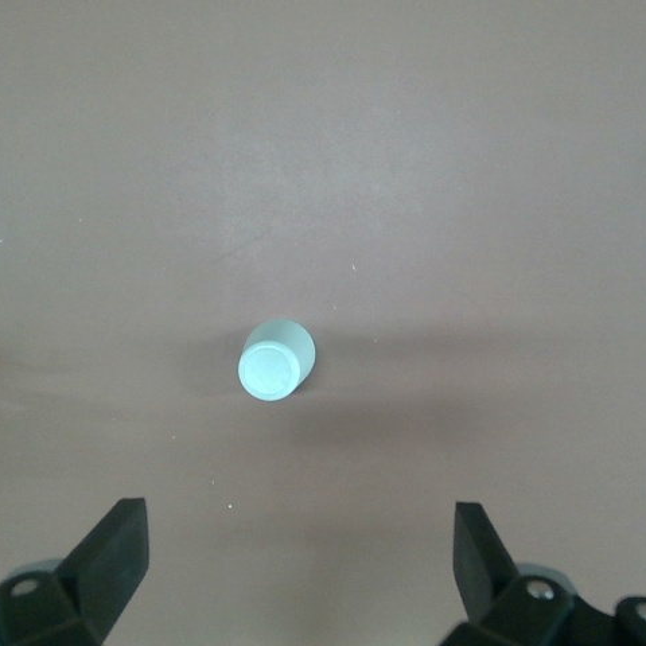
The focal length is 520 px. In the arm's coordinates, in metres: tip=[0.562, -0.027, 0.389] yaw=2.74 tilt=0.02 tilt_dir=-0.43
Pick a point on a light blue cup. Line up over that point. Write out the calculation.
Light blue cup: pixel (279, 353)
Spot straight below the gripper: (333, 339)
Gap right in the image ≈ -0.046 m
Gap up in the image ≈ 0.001 m
Image right, in the arm's axes = (cos(yaw), sin(yaw)) = (cos(2.74), sin(2.74)) = (-0.920, 0.391)
Image up, in the arm's axes = (-sin(yaw), cos(yaw)) = (-0.391, -0.920)
Move = gap right × image right + gap up × image up = -0.046 × (-0.920, 0.391) + 0.001 × (-0.391, -0.920) = (0.042, -0.019) m
Target = tip + move = (0.562, -0.027) + (0.042, -0.019) = (0.604, -0.046) m
Length of the move = √(0.042² + (-0.019)²) = 0.046 m
Already lined up (within 0.02 m)? 0.046 ≥ 0.02, so no
